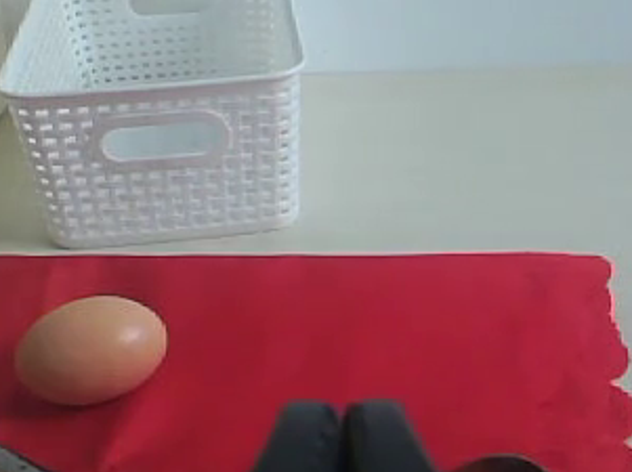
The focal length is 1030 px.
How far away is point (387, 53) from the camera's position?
0.691 meters

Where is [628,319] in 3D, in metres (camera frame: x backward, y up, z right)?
(-0.452, -0.037, 0.136)

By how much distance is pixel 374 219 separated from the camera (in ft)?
1.748

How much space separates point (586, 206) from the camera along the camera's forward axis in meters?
0.532

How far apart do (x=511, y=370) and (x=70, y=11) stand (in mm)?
384

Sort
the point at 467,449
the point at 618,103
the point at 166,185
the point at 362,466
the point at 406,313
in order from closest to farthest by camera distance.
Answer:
the point at 362,466
the point at 467,449
the point at 406,313
the point at 166,185
the point at 618,103

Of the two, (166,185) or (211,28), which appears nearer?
(166,185)

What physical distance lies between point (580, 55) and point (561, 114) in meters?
0.080

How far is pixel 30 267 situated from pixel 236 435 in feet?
0.473

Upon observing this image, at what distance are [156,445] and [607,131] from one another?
33.9cm

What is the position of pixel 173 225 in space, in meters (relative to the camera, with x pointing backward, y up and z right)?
(-0.523, 0.005, -0.072)

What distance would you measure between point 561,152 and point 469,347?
0.636ft

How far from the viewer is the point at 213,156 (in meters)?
0.501

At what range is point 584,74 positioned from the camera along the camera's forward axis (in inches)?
26.38

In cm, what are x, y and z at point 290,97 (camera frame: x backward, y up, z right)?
(-48.9, 6.6, -1.2)

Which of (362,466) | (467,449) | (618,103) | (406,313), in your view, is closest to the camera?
(362,466)

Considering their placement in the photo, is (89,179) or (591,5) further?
(591,5)

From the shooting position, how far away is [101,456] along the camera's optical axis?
39.3cm

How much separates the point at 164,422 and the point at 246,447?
0.117 ft

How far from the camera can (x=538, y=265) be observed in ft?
1.517

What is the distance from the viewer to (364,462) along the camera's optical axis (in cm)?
10.1

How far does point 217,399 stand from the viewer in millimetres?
413

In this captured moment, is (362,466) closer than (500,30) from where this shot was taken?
Yes
